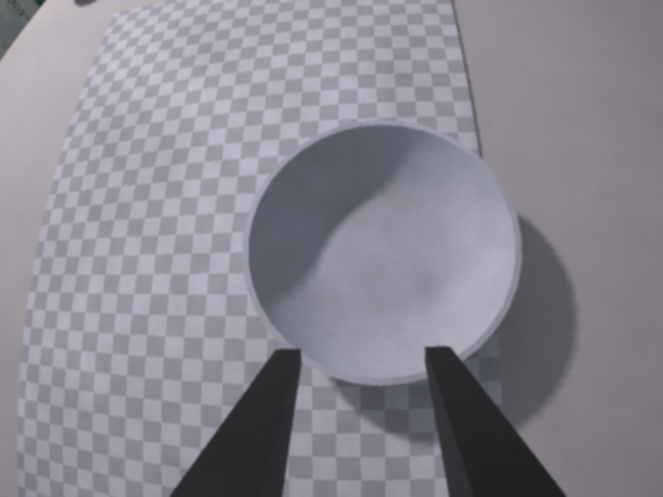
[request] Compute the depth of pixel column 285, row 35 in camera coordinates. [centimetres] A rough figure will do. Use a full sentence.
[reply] Pixel column 285, row 35 lies at roughly 28 centimetres from the camera.
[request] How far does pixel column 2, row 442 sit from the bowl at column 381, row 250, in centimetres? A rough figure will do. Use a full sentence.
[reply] distance from the bowl at column 381, row 250 to pixel column 2, row 442 is roughly 27 centimetres
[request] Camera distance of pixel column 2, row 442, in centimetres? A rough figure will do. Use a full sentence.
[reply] The distance between the lens and pixel column 2, row 442 is 22 centimetres.
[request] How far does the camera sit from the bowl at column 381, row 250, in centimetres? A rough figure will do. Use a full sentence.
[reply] The camera is separated from the bowl at column 381, row 250 by 22 centimetres.
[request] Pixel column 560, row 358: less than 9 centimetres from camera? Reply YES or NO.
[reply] NO
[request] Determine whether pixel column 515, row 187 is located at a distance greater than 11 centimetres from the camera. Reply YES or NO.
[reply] YES
